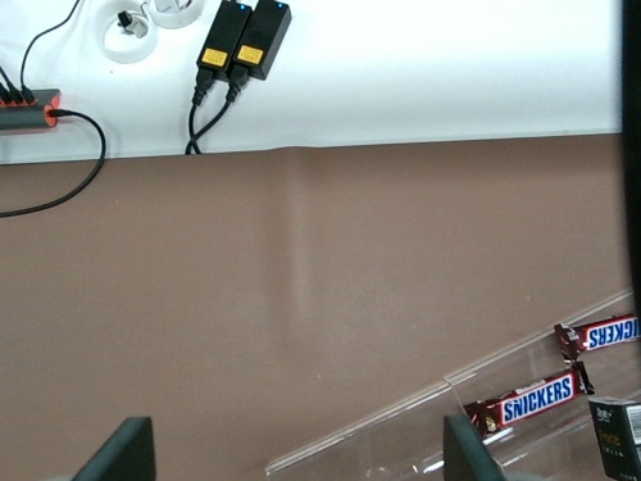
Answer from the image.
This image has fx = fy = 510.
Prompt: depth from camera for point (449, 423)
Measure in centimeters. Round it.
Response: About 13 centimeters.

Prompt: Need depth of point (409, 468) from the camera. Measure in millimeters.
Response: About 535 millimeters.

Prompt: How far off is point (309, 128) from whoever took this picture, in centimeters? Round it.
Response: About 66 centimeters.

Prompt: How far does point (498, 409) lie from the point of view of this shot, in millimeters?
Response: About 500 millimeters.

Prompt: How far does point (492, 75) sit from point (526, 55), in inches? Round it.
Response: About 2 inches.

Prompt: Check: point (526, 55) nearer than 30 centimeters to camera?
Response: No.

